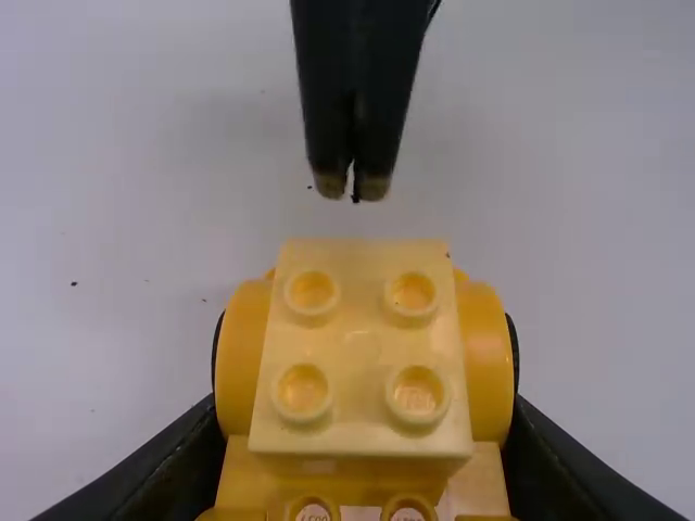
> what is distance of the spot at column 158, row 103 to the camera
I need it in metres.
It's about 0.175 m away.
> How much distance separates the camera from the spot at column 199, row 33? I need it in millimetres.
I'd estimate 208 mm.
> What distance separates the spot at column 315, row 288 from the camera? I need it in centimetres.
Maybe 7.4 cm.
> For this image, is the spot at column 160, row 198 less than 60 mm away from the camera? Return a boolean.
False
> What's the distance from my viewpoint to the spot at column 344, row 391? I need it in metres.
0.064 m.
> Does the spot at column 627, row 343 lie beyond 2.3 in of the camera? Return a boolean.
True
